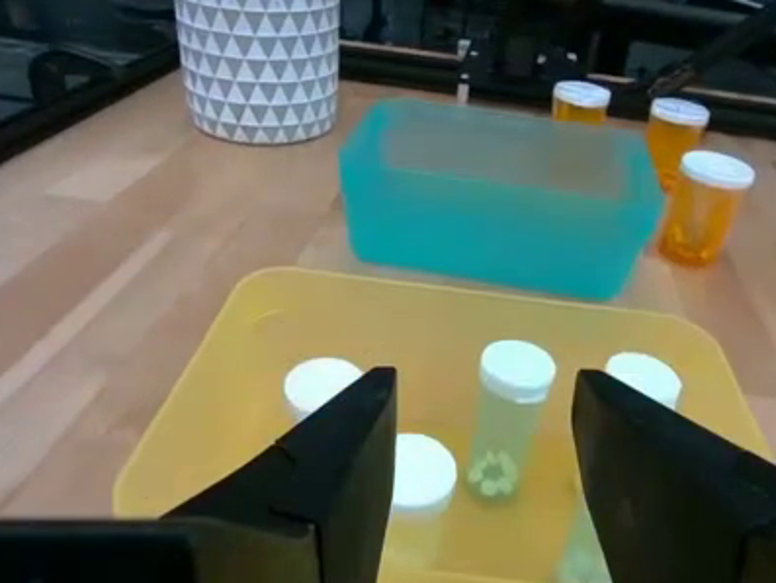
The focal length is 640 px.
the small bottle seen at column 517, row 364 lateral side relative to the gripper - Right
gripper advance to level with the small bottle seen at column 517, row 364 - 4 in
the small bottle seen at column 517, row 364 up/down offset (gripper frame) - Down 2 in
